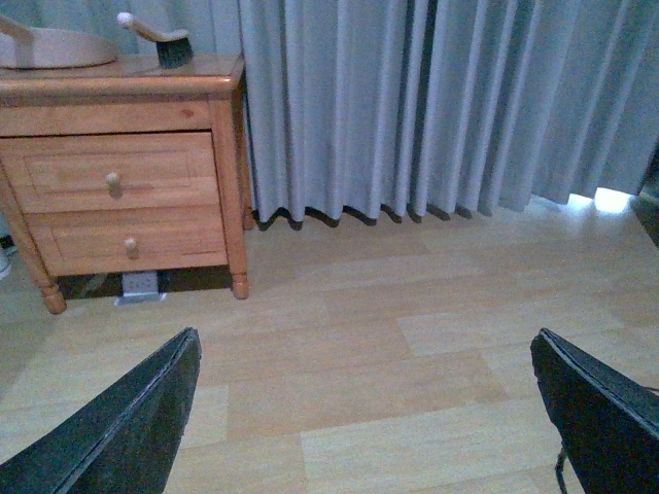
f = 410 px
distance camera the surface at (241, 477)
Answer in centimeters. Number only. 63.2
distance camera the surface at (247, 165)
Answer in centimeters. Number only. 121.8
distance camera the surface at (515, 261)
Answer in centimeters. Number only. 115.5
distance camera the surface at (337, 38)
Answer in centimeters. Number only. 101.7
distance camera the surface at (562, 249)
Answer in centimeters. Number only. 120.3
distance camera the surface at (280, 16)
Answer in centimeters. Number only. 99.9
